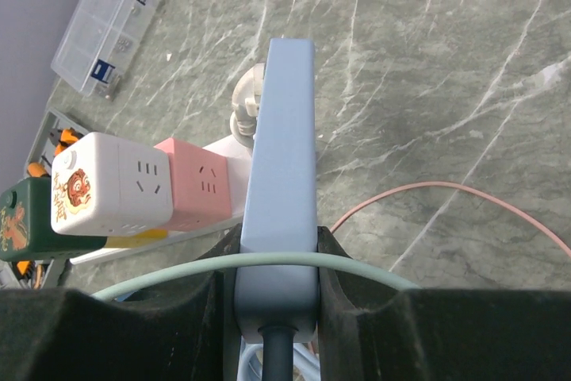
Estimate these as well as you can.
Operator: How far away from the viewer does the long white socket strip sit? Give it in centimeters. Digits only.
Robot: 31.2
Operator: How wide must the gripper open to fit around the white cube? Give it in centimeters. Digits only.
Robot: 7.7
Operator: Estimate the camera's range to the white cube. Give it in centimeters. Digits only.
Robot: 21.5
